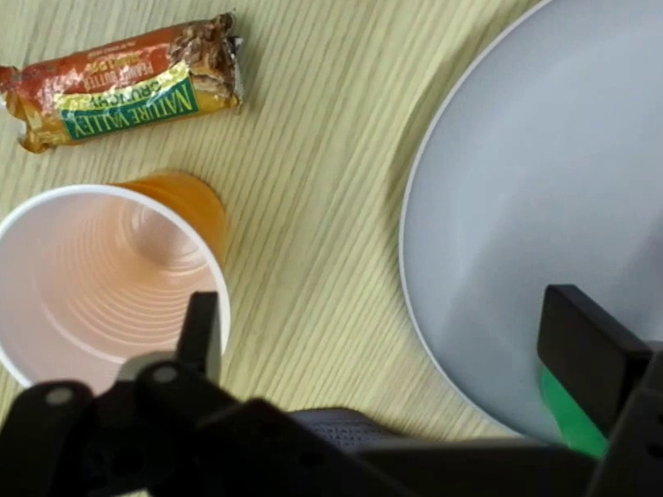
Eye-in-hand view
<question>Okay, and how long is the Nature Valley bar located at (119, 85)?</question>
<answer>About 4.6 in.</answer>
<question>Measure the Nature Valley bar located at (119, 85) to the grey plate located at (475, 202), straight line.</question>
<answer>About 7.4 in.</answer>
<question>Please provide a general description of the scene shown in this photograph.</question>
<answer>An orange cup with a pale interior and a wrapped Nature Valley bar are on the left, while part of a round grey plate is on the right, all on a pale, wood-grained surface. Black gripper parts extend across the lower portion of the view, with a green object partly visible near the gripper at the lower right.</answer>
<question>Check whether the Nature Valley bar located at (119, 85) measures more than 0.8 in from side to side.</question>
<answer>Yes.</answer>
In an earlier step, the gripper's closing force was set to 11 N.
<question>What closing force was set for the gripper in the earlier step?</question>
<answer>11 N</answer>
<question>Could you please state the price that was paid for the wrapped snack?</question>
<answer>The photograph cannot show this.</answer>
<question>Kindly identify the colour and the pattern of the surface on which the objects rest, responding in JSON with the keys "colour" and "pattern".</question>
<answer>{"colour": "pale beige", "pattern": "wood grain"}</answer>
